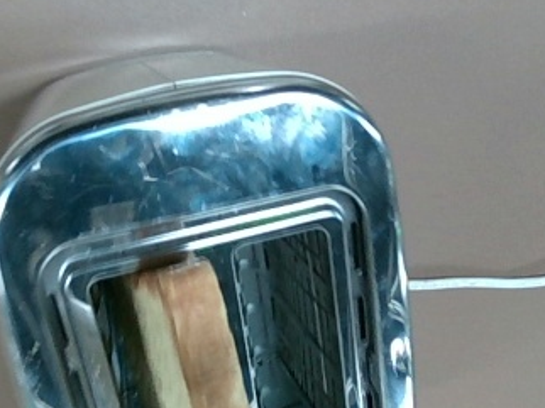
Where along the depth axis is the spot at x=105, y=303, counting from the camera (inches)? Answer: Approximately 9.2in.
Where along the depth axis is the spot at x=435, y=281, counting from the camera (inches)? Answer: Approximately 18.9in.
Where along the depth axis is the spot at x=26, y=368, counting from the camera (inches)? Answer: Approximately 8.9in.
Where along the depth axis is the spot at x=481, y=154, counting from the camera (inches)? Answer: Approximately 18.2in.
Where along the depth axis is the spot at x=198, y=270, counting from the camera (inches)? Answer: Approximately 8.1in.
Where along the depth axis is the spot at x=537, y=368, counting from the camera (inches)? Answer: Approximately 20.8in.
